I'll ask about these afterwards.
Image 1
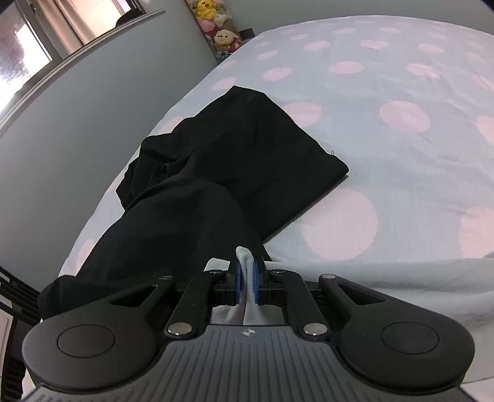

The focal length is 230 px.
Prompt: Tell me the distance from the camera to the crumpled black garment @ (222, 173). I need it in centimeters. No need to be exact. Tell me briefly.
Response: Looks like 25 cm.

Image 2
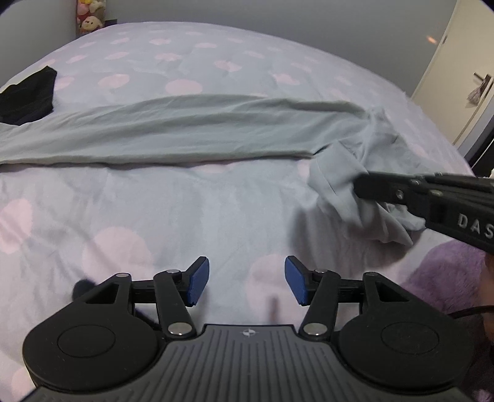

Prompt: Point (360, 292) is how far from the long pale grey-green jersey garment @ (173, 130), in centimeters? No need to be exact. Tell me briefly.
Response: I'd say 28 cm.

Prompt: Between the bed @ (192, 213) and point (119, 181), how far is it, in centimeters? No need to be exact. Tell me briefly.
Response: Estimated: 9 cm.

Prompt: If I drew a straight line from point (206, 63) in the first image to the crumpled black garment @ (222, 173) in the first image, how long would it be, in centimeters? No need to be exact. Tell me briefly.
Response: Close to 184 cm.

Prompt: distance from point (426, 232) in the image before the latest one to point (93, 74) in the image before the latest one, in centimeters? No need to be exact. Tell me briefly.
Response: Just about 150 cm.

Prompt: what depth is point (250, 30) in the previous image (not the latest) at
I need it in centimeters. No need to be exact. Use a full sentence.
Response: Point (250, 30) in the previous image (not the latest) sits about 157 cm away.

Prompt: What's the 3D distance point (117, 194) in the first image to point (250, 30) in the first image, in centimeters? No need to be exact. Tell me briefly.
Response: 193 cm or so.

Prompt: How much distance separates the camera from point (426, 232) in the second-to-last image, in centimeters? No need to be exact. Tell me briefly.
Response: Around 15 cm.

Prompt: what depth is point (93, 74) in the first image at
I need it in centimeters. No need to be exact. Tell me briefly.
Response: 92 cm from the camera.

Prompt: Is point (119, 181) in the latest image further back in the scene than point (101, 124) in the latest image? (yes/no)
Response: no

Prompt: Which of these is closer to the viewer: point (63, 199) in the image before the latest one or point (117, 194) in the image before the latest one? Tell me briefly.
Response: It's point (117, 194) in the image before the latest one.

